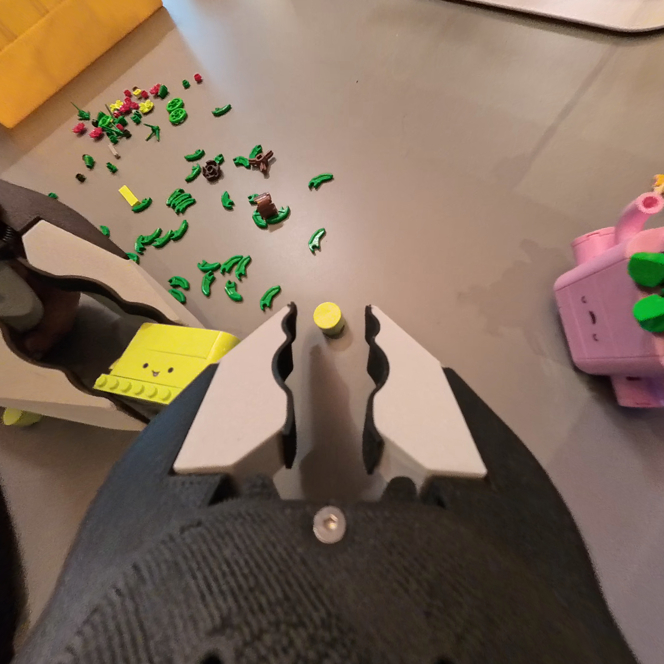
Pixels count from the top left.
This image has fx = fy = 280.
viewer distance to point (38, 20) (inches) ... 12.6
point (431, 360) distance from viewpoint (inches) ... 3.8
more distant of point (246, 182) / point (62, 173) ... point (62, 173)
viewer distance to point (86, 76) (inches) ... 14.3
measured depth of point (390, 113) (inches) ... 8.5
